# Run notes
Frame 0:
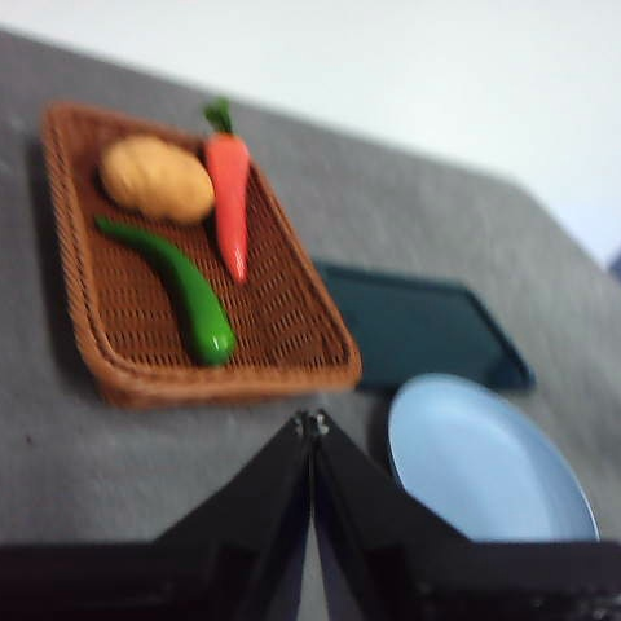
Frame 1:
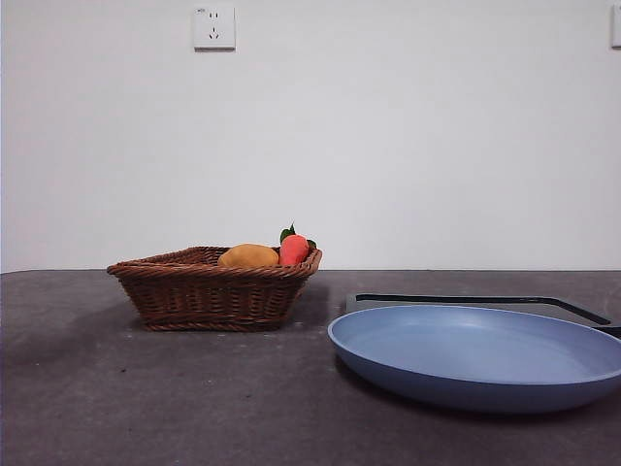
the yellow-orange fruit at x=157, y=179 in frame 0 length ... 95 mm
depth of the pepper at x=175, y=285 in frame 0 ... 430 mm
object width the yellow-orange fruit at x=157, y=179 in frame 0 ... 64 mm
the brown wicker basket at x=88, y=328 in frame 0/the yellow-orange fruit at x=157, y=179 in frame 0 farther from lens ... the yellow-orange fruit
